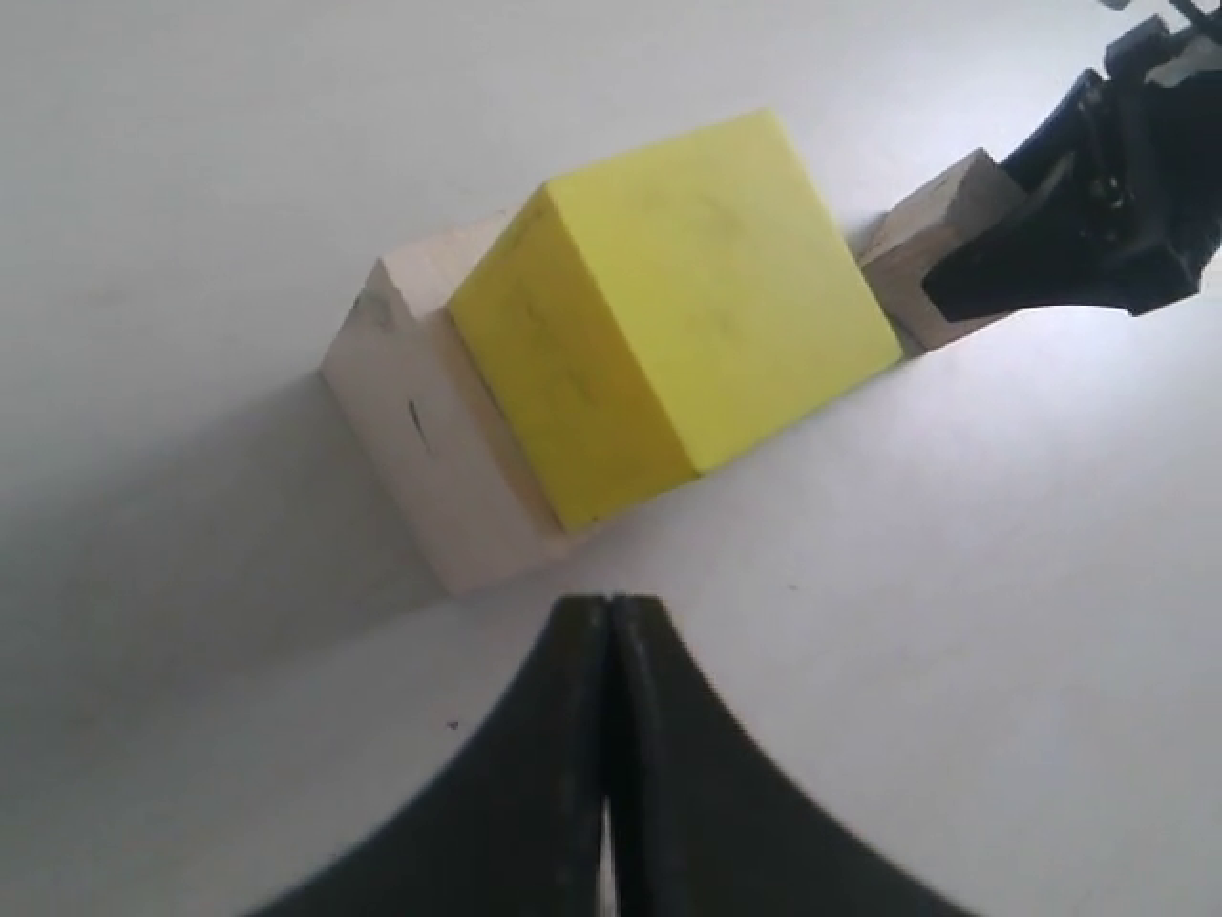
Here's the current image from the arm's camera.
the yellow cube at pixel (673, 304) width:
0.058 meters.
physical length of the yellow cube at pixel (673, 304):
0.082 meters.
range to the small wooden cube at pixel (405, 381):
0.233 meters.
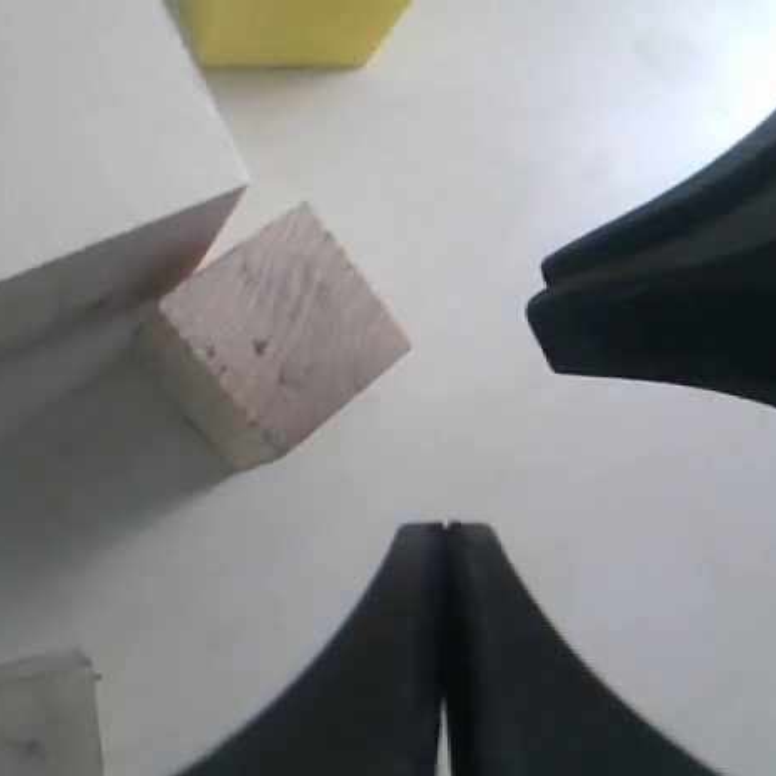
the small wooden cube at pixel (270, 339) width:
0.064 meters.
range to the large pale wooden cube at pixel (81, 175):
0.166 meters.
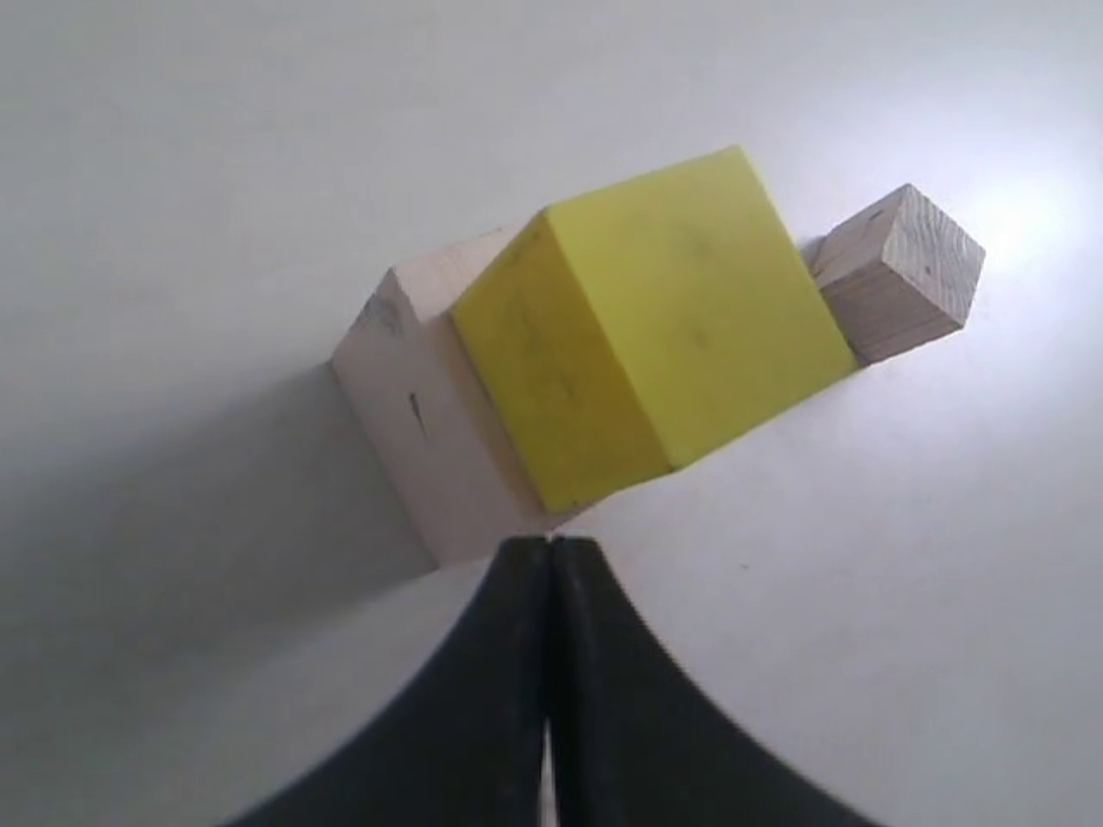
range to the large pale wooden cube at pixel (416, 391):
0.238 meters.
